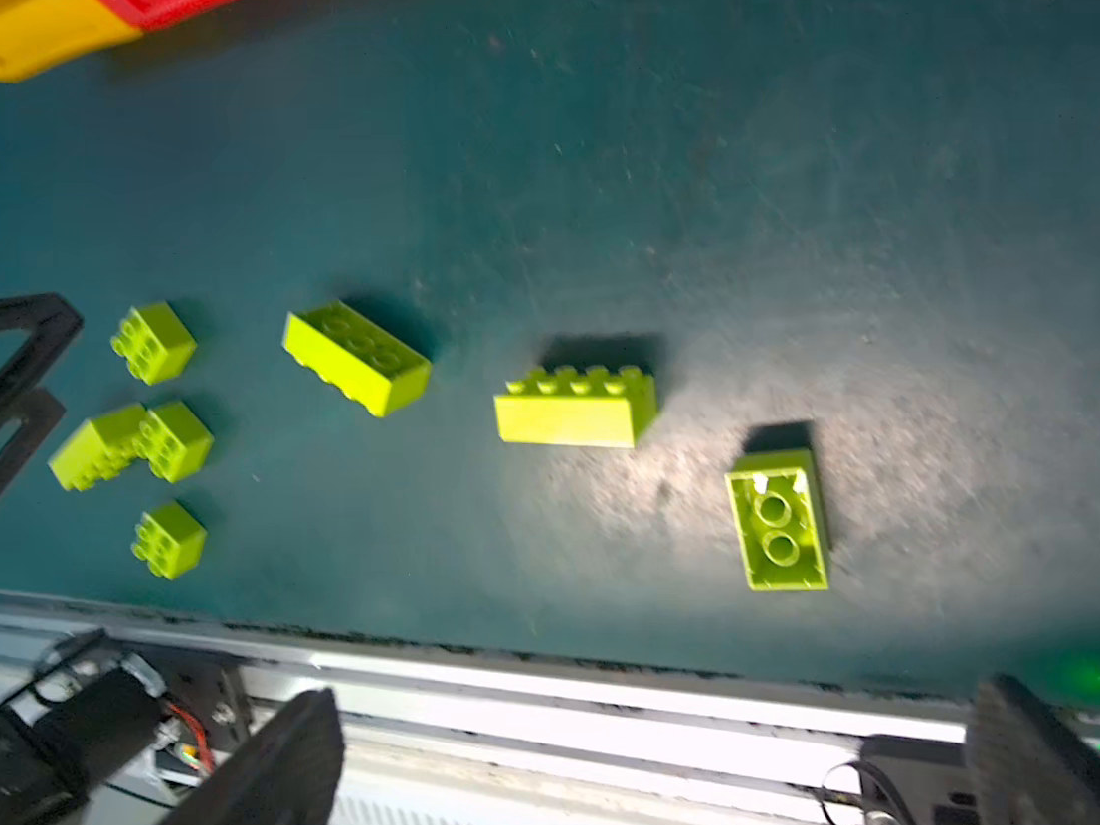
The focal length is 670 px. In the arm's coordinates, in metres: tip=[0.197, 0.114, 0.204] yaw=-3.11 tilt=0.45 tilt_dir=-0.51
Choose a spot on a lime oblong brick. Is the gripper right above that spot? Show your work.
Lime oblong brick: pixel (775, 479)
Spot straight below the gripper: (806, 359)
Offset right in the image ≈ -0.007 m
Offset up in the image ≈ -0.043 m
Image right, in the arm's axes = (cos(yaw), sin(yaw)) = (cos(-3.11), sin(-3.11)) = (-1.000, -0.032)
Image up, in the arm's axes = (-sin(yaw), cos(yaw)) = (0.032, -1.000)
Move = offset right × image right + offset up × image up = -0.007 × (-1.000, -0.032) + (-0.043) × (0.032, -1.000) = (0.006, 0.043) m
Target = tip + move = (0.197, 0.114) + (0.006, 0.043) = (0.203, 0.157) m
Distance to move = √(0.006² + 0.043²) = 0.043 m
Lined up (within 0.02 m)? 0.043 ≥ 0.02, so no
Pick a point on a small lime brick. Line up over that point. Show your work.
Small lime brick: pixel (157, 343)
Spot straight below the gripper: (806, 359)
Offset right in the image ≈ -0.362 m
Offset up in the image ≈ -0.022 m (measured in the arm's xy plane; from this camera angle, the point appears above the landing spot)
Image right, in the arm's axes = (cos(yaw), sin(yaw)) = (cos(-3.11), sin(-3.11)) = (-1.000, -0.032)
Image up, in the arm's axes = (-sin(yaw), cos(yaw)) = (0.032, -1.000)
Move = offset right × image right + offset up × image up = -0.362 × (-1.000, -0.032) + (-0.022) × (0.032, -1.000) = (0.361, 0.034) m
Target = tip + move = (0.197, 0.114) + (0.361, 0.034) = (0.558, 0.148) m
Distance to move = √(0.361² + 0.034²) = 0.363 m
Lined up already (within 0.02 m)? 0.363 ≥ 0.02, so no
